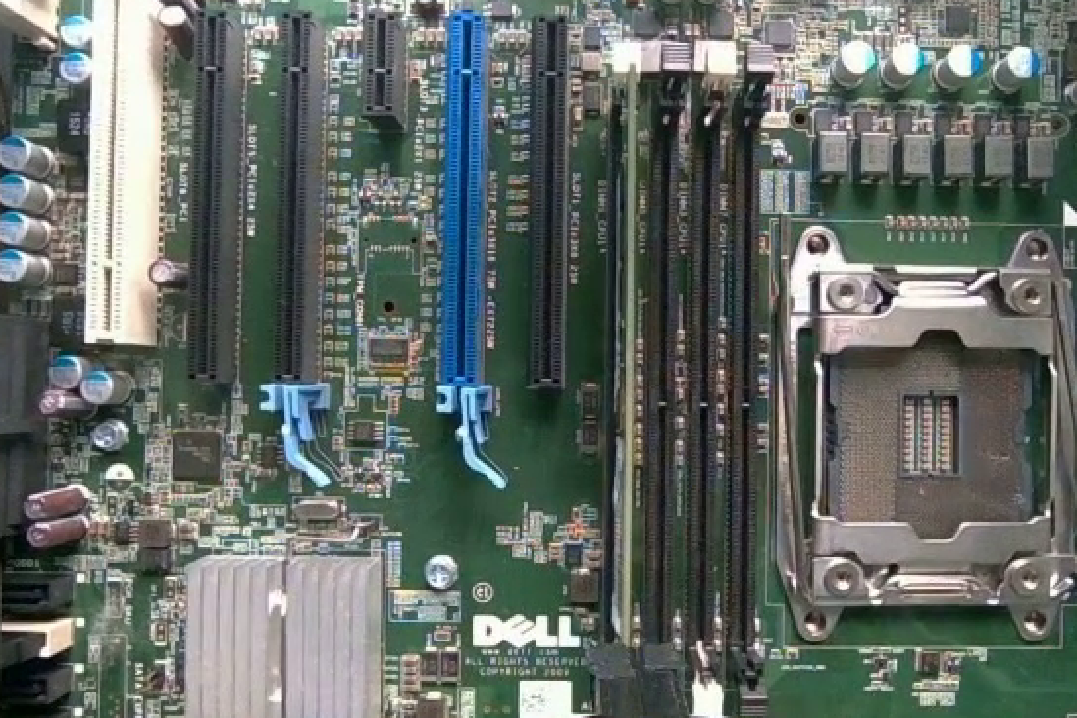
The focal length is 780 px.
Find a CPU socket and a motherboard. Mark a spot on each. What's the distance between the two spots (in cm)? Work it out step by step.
CPU socket: at (923, 456), depth ~ 19.4 cm
Motherboard: at (530, 303), depth ~ 19.1 cm
Gap across the image ~ 10.6 cm
Depth gap = 19.4 - 19.1 = 0.3 cm
Total distance = sqrt(gap across the image**2 + depth gap**2) = sqrt(10.6**2 + 0.3**2) = 10.6 cm
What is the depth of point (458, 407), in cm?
18.3
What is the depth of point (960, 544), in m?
0.19
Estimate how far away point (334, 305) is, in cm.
19.4
